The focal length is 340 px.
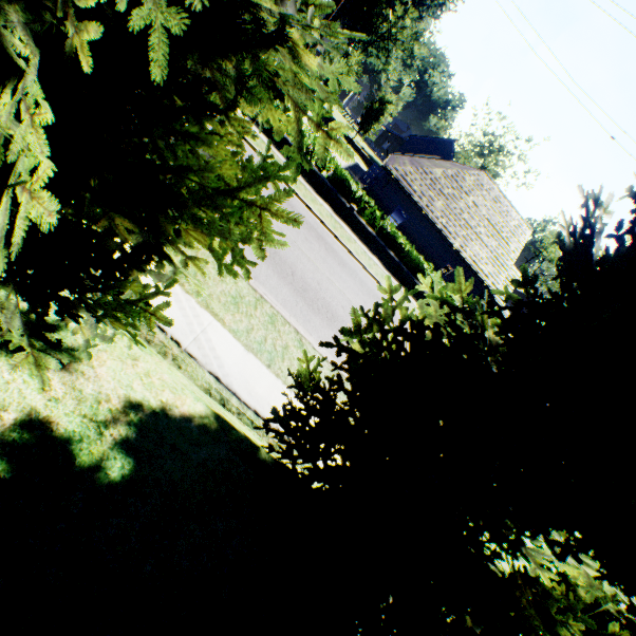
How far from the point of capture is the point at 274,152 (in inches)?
684

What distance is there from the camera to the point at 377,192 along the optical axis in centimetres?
2141

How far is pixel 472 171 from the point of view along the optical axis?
77.2 ft

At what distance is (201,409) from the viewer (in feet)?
14.3

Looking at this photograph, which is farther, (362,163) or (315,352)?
(362,163)

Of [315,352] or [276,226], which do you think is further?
[276,226]

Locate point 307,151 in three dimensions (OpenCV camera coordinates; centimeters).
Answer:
(-58, -935, 1893)

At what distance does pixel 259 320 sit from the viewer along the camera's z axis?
26.2 feet

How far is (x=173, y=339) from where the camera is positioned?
5864 mm

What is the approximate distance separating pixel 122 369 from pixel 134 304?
5.65 feet

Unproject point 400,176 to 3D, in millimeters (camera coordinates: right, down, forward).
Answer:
(5060, -8642, 20758)

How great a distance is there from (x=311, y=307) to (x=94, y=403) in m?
7.38

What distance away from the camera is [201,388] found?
19.0ft

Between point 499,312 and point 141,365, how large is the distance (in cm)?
405

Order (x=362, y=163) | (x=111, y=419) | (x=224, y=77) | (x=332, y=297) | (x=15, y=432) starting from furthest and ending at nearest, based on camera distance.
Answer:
(x=362, y=163) → (x=332, y=297) → (x=111, y=419) → (x=15, y=432) → (x=224, y=77)

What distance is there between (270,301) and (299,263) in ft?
11.0

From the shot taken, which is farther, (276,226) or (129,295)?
(276,226)

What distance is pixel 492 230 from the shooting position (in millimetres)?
23403

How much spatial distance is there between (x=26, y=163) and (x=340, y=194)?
1946 centimetres

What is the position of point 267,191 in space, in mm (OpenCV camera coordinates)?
(-2049, -5139, 13686)

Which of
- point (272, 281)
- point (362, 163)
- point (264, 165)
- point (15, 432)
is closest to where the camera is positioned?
point (264, 165)

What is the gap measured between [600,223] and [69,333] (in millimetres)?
5745

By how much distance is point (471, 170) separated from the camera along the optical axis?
24383 mm
